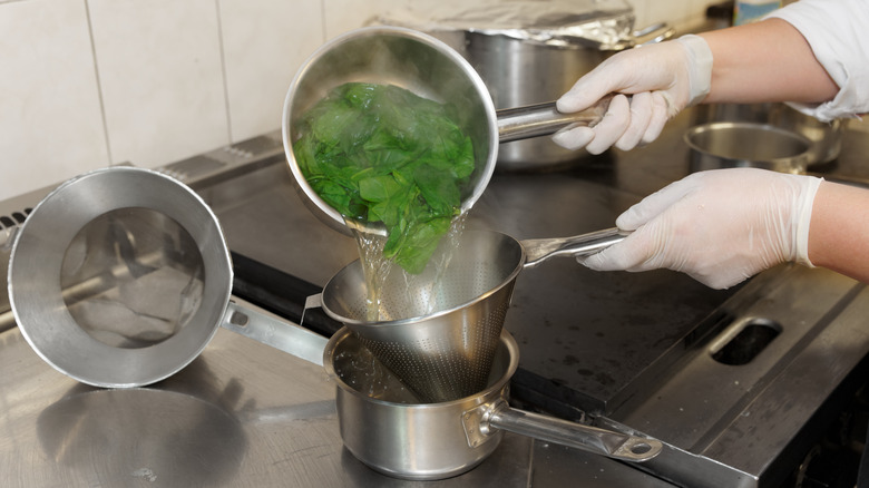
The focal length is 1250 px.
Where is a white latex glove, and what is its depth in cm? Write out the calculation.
Position in the image: (715, 226)
Edge pixels: (577, 260), (811, 208)
Apparent size = sqrt((811 - 577)**2 + (260 - 208)**2) = 240 px
Actual size ~ 21.1 cm
Distance from the camera = focal length * actual size / apparent size = 1250 * 21.1 / 240 = 109.9 cm
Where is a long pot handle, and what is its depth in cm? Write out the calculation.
Position in the image: (558, 432)
Edge pixels: (462, 417), (658, 450)
Apparent size = sqrt((658 - 462)**2 + (450 - 417)**2) = 199 px
Actual size ~ 15.4 cm
Distance from the camera = focal length * actual size / apparent size = 1250 * 15.4 / 199 = 96.7 cm
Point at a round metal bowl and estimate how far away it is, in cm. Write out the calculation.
Position in the image: (747, 147)
Edge pixels: (685, 143), (809, 152)
Apparent size = sqrt((809 - 685)**2 + (152 - 143)**2) = 124 px
Actual size ~ 15.7 cm
Distance from the camera = focal length * actual size / apparent size = 1250 * 15.7 / 124 = 158.3 cm
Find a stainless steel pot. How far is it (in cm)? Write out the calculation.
Position in the image: (450, 421)
Edge pixels: (337, 401), (661, 448)
Apparent size = sqrt((661 - 337)**2 + (448 - 401)**2) = 327 px
Actual size ~ 26.1 cm
Distance from the camera = focal length * actual size / apparent size = 1250 * 26.1 / 327 = 99.8 cm
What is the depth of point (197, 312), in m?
1.150
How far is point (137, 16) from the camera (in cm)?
135.0
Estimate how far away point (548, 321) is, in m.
1.158
